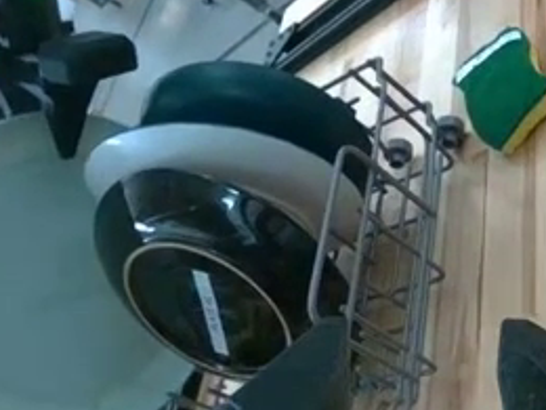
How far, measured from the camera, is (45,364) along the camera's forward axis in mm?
576

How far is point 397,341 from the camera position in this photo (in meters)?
0.461

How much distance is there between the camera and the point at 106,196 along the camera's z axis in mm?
505

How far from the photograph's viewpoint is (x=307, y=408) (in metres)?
0.073

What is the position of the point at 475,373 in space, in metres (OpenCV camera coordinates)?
(0.130, 0.108, 0.422)

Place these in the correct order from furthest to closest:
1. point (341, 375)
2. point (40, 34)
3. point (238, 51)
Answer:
point (238, 51) > point (40, 34) > point (341, 375)

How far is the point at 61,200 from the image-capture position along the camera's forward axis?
59.2cm

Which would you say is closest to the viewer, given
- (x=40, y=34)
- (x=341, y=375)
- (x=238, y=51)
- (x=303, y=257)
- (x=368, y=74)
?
(x=341, y=375)

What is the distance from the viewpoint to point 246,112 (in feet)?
1.545

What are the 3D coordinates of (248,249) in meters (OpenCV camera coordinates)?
(-0.014, 0.029, 0.449)

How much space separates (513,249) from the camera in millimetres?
447

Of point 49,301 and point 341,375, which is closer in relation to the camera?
point 341,375

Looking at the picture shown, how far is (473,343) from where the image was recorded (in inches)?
17.17

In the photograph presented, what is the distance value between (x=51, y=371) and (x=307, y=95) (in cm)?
30.8

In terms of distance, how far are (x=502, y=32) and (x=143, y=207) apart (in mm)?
309

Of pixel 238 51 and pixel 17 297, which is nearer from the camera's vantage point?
pixel 17 297

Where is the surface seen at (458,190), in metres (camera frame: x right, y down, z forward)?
(0.146, -0.012, 0.521)

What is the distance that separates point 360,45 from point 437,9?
125 mm

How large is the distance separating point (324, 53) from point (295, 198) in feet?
1.501

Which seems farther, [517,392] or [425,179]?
[425,179]

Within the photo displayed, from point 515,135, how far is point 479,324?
14.2cm

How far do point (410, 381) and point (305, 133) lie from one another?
18.4 centimetres

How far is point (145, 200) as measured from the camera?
1.566 ft
